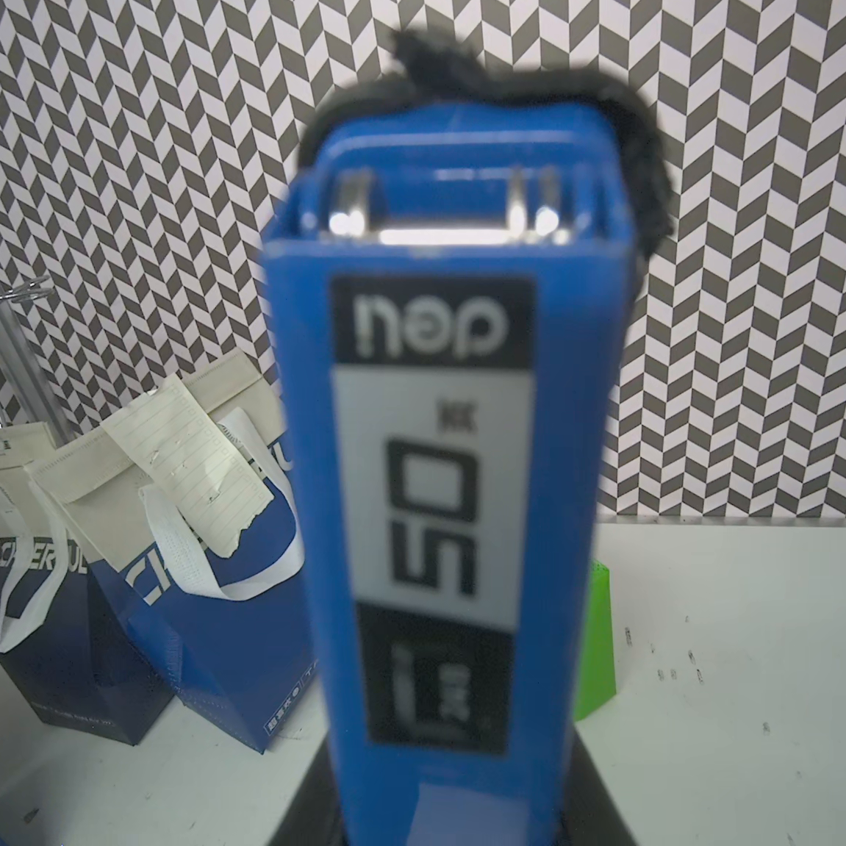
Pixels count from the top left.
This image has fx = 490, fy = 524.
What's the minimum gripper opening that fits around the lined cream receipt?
6.6 centimeters.
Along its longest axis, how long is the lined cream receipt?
13.4 centimeters.
